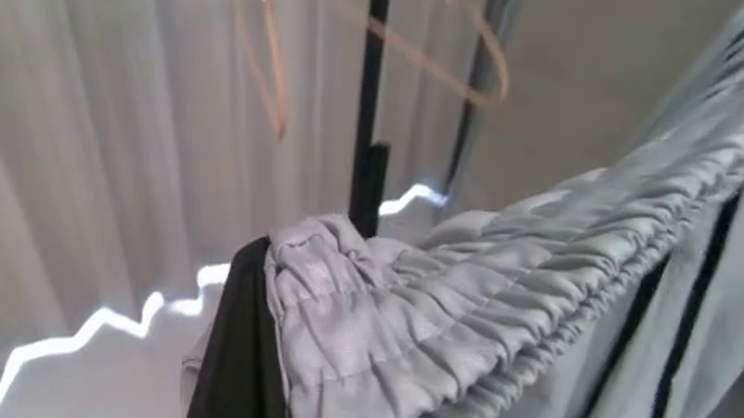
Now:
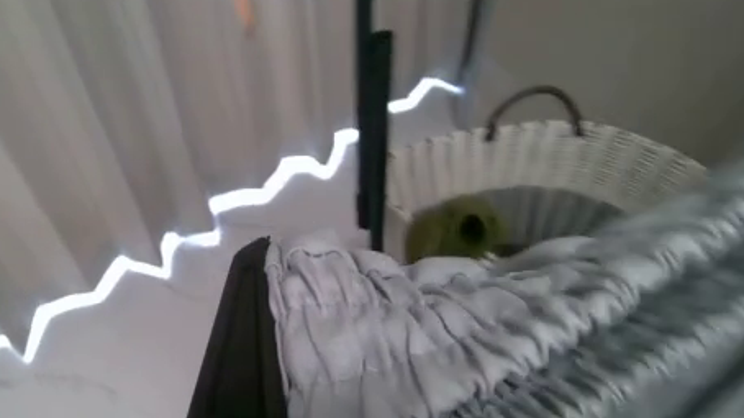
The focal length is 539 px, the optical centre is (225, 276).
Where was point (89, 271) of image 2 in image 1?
[71, 317]
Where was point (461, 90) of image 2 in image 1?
[443, 201]
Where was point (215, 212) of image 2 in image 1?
[201, 283]
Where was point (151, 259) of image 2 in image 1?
[131, 315]
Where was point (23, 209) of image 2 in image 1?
[20, 252]
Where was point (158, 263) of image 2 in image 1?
[137, 319]
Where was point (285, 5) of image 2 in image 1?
[293, 103]
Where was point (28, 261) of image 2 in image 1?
[14, 303]
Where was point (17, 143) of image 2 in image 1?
[26, 190]
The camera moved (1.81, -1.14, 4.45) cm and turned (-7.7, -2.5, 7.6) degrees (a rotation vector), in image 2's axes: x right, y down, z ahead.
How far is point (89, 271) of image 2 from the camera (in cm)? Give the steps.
In image 1: (71, 317)
Lens distortion: small
Without the rotation = (71, 317) rotated by (7.7, 2.5, -7.6) degrees = (98, 263)
Parallax in x = 98 − 89 = 9 px, too small to triangulate
Depth by eye ≈ 140.2 cm
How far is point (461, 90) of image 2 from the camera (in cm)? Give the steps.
In image 1: (443, 201)
Lens distortion: small
Without the rotation = (443, 201) rotated by (7.7, 2.5, -7.6) degrees = (461, 92)
Parallax in y = 92 − 90 = 2 px, too small to triangulate
Depth by eye ≈ 165.8 cm
